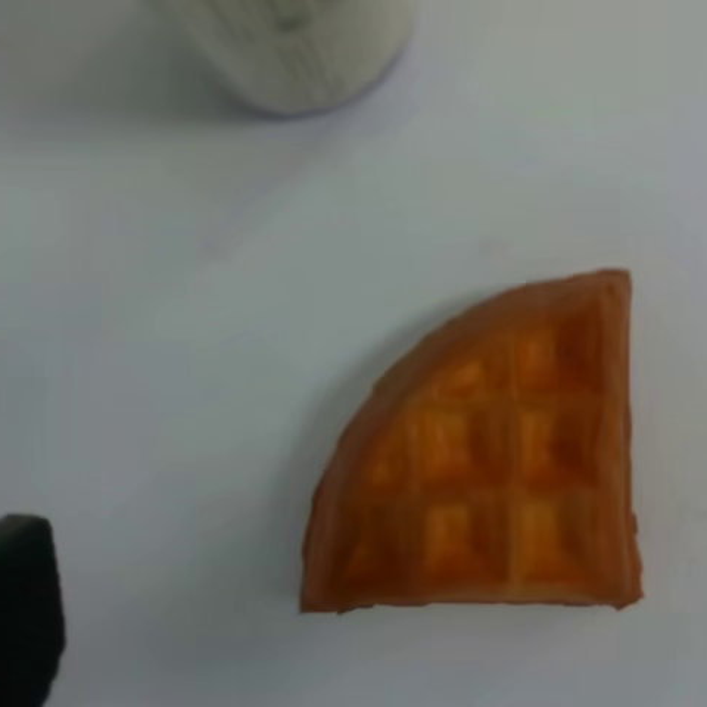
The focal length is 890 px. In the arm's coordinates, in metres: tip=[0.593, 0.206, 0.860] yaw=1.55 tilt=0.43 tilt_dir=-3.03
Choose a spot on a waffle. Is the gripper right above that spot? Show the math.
Waffle: at (475, 485)
Spot straight below the gripper: (428, 497)
Offset right in the picture ≈ 0.011 m
Offset up in the picture ≈ 0.002 m
Picture right, in the arm's axes = (cos(yaw), sin(yaw)) = (cos(1.55), sin(1.55)) = (0.021, 1.000)
Picture up, in the arm's axes = (-sin(yaw), cos(yaw)) = (-1.000, 0.021)
Move = offset right · picture right + offset up · picture up = 0.011 · (0.021, 1.000) + 0.002 · (-1.000, 0.021) = (-0.002, 0.011) m
Goal = tip + move = (0.593, 0.206) + (-0.002, 0.011) = (0.591, 0.217) m
Length of the move = √((-0.002)² + 0.011²) = 0.011 m
Lined up (within 0.02 m)? 0.011 < 0.02, so yes
